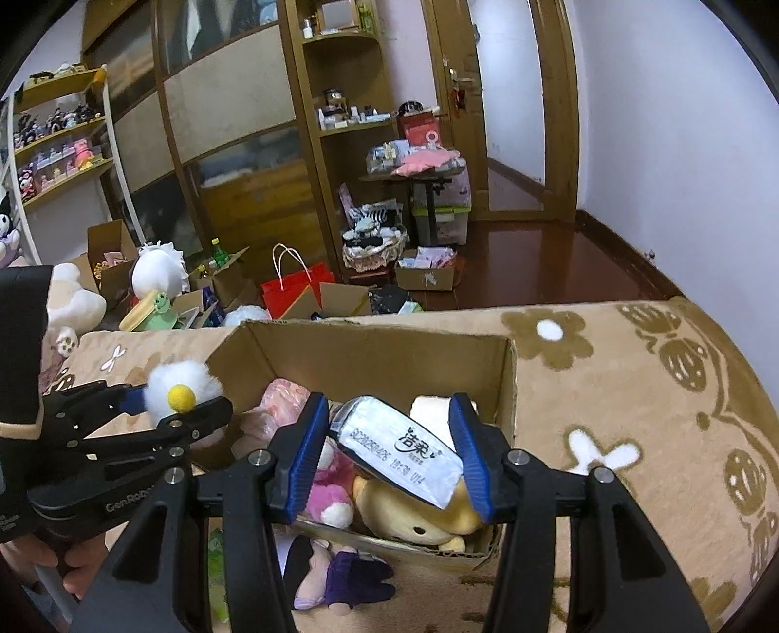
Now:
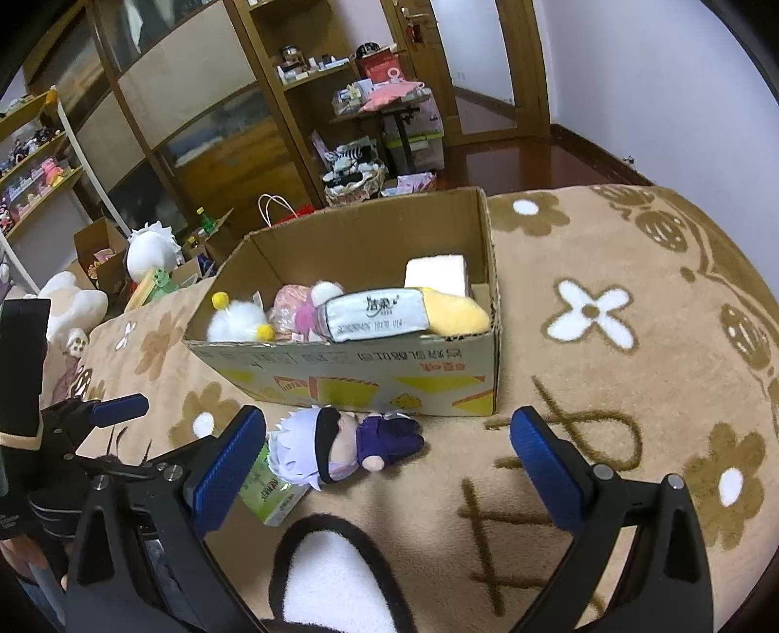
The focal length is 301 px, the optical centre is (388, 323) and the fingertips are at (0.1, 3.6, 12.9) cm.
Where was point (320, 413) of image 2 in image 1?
[293, 545]
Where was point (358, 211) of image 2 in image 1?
[367, 332]
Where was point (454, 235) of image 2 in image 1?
[472, 379]
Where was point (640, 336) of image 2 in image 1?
[641, 501]
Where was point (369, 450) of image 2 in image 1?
[337, 593]
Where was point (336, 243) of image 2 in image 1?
[339, 357]
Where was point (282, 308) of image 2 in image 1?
[268, 411]
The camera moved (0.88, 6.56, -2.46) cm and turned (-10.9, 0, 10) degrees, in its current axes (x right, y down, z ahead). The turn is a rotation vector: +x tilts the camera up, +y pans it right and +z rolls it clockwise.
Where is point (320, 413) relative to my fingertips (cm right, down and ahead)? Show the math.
Same point in image 1: (293, 545)
Lens distortion: too large to triangulate
Depth ≈ 21.2 cm
Right of the camera ≈ -5.0 cm
Down from the camera ≈ 6.7 cm
Offset = (right, down, depth) - fingertips = (-5.0, 6.7, 21.2) - (0.1, 3.6, 12.9) = (-5.1, 3.1, 8.3) cm
Between the fingers? no
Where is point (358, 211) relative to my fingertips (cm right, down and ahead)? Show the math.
Same point in image 1: (367, 332)
Lens distortion: too large to triangulate
Depth ≈ 25.1 cm
Right of the camera ≈ -2.7 cm
Down from the camera ≈ -9.9 cm
Offset = (right, down, depth) - fingertips = (-2.7, -9.9, 25.1) - (0.1, 3.6, 12.9) = (-2.8, -13.5, 12.2) cm
Between the fingers? no
